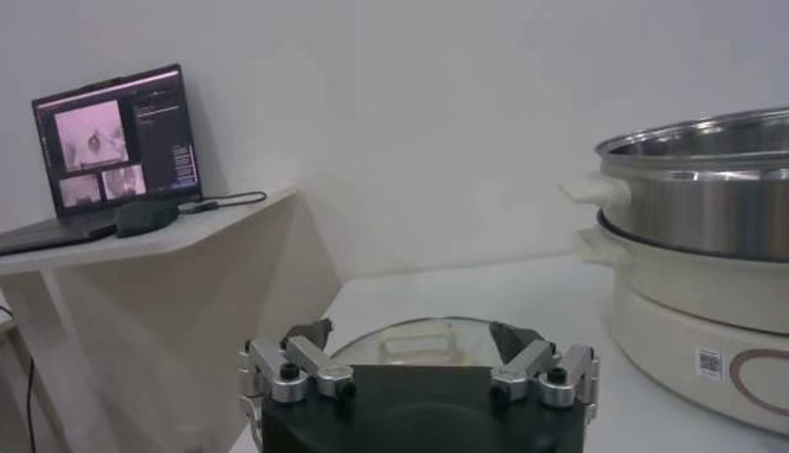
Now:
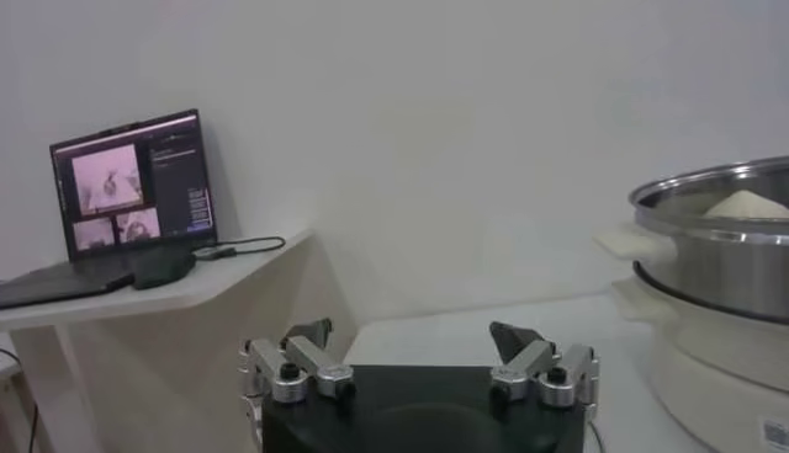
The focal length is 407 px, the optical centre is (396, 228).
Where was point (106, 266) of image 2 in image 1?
[91, 218]
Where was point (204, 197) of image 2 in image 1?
[188, 154]
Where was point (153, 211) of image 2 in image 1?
[138, 167]
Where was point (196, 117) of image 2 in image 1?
[179, 73]
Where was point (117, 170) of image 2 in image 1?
[101, 126]
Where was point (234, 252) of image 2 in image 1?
[217, 206]
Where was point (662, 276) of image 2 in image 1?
[620, 221]
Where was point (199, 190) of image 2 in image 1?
[183, 147]
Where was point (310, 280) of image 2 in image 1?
[294, 237]
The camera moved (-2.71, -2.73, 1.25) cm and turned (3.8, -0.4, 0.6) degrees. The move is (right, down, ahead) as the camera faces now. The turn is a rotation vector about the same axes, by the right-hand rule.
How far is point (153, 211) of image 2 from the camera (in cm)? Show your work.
In image 1: (138, 167)
Lens distortion: small
Without the rotation = (138, 167) rotated by (-3.8, 0.4, -0.6) degrees = (143, 197)
Shift in y = 197 − 211 = -14 px
Pixels from centre = 197 − 228 = -31 px
Depth = (focal length × move down − pixels from centre × move ahead) ÷ shift = (407 × (-2.73) − (-31) × 1.25) ÷ (-14) = (-1111.11 − (-38.75)) ÷ (-14) = -1072.36 ÷ (-14) = 76.6 cm
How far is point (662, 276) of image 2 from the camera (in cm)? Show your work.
In image 1: (620, 221)
Lens distortion: small
Without the rotation = (620, 221) rotated by (-3.8, 0.4, -0.6) degrees = (624, 246)
Shift in x = 624 − 662 = -38 px
Pixels from centre = 624 − 396 = 228 px
Depth = (focal length × move right − pixels from centre × move ahead) ÷ shift = (407 × (-2.71) − 228 × 1.25) ÷ (-38) = (-1102.97 − 285) ÷ (-38) = -1387.97 ÷ (-38) = 36.5 cm
